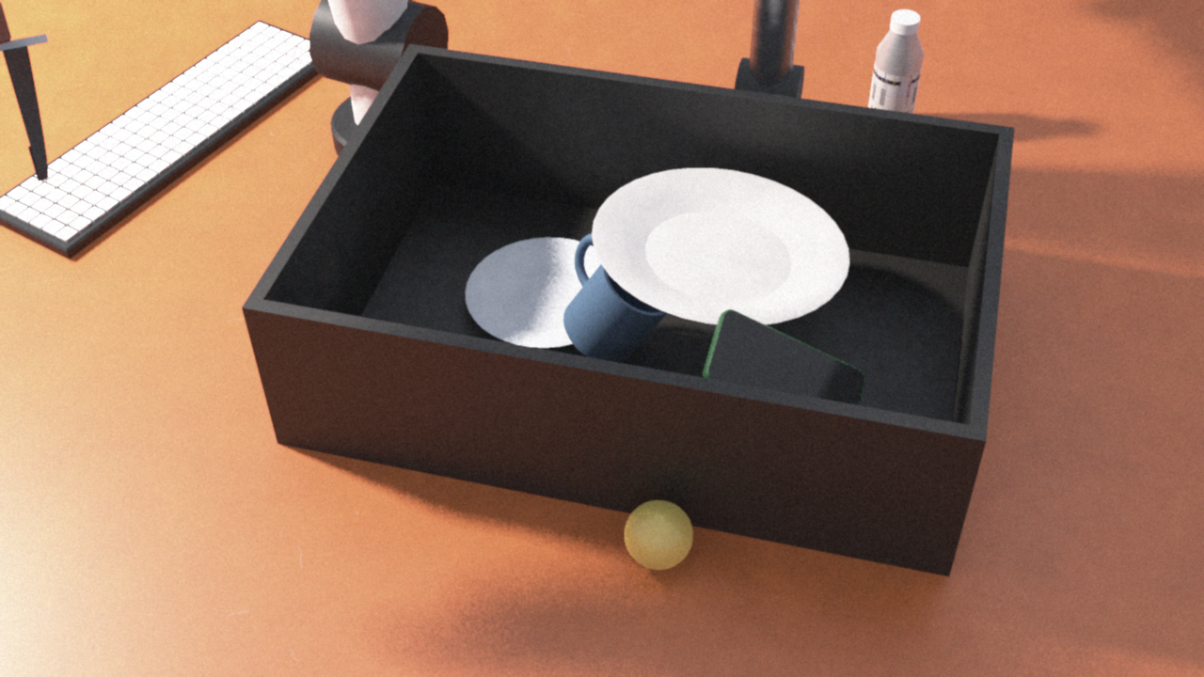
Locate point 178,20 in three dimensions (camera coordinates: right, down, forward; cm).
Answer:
(-53.5, -40.2, 178.6)

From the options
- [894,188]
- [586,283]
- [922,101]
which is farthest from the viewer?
[922,101]

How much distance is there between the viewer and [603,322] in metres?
1.281

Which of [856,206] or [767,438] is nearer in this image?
[767,438]

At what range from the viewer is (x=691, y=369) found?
1.336 metres

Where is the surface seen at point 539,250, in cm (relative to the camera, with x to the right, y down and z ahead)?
(-6.4, -9.0, 144.1)

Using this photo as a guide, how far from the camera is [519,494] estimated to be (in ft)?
4.055

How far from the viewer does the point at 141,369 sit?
1349mm

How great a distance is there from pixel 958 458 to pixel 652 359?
0.362m

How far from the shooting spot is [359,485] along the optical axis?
1.245 metres

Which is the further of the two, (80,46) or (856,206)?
(80,46)

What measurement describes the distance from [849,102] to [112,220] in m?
0.832

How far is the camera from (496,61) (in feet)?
4.628

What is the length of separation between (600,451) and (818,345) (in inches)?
11.53

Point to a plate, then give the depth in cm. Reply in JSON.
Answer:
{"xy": [528, 291], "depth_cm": 141.1}

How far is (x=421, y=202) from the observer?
1514 millimetres

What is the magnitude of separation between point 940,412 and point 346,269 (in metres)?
0.568

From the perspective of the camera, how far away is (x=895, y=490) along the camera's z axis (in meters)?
1.112

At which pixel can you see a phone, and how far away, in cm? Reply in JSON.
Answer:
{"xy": [778, 362], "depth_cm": 120.2}
